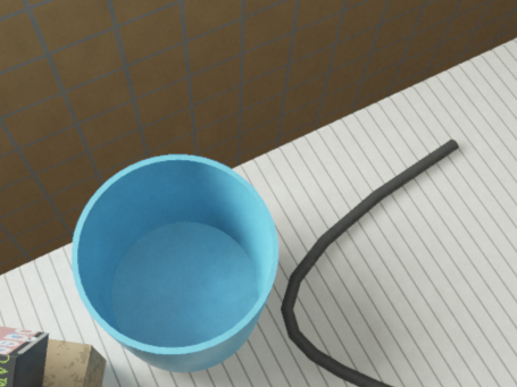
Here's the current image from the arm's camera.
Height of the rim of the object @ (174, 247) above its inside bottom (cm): 7.0
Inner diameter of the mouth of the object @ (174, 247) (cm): 8.1
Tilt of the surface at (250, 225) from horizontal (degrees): 87
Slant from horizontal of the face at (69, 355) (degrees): 0
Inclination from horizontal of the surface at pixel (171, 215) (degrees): 86
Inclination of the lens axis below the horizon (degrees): 67
